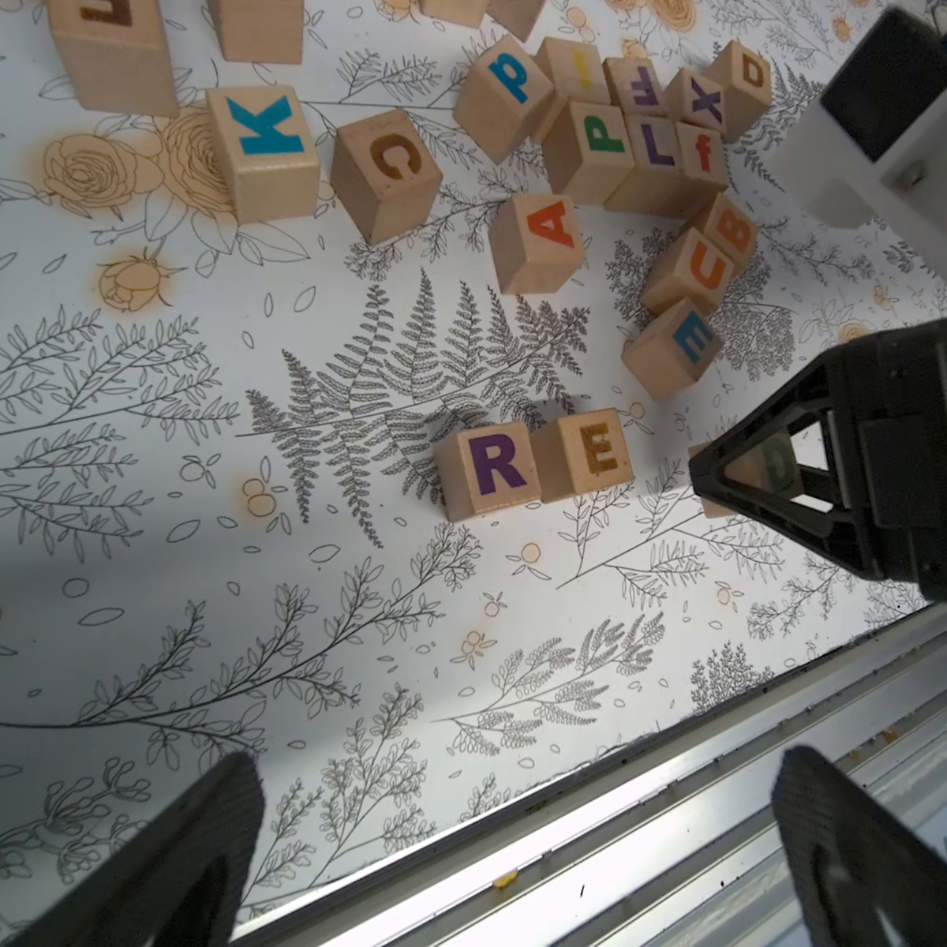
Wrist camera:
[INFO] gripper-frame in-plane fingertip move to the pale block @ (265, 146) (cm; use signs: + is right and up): [-8, 10]
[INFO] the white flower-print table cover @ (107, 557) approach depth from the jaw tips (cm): 8
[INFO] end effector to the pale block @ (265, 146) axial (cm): 15
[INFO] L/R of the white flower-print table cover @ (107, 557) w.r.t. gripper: left
